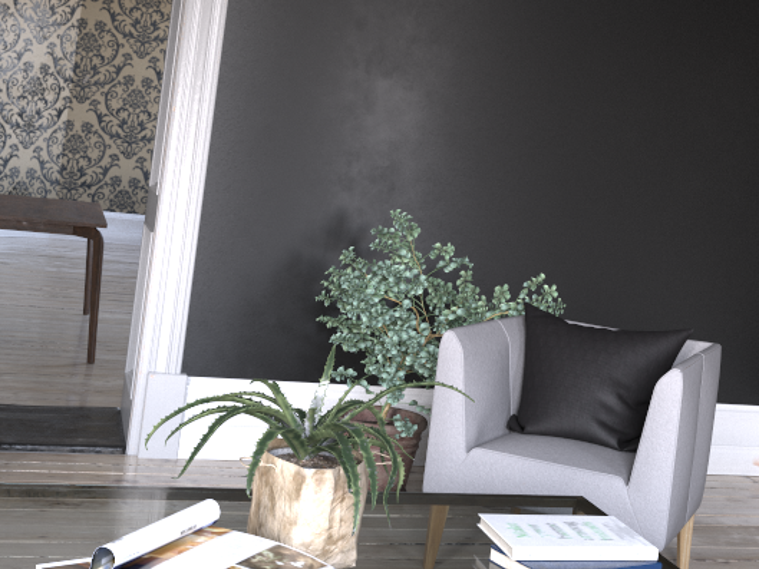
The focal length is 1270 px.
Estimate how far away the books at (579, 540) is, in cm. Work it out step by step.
Opposite edges: (488, 537), (645, 539)
Real size ≈ 31.8 cm
Size in the image = √((645 - 488)² + (539 - 537)²) = 157 px
Distance from the camera = focal length · real size / size in the image = 1270 · 31.8 / 157 = 257.2 cm
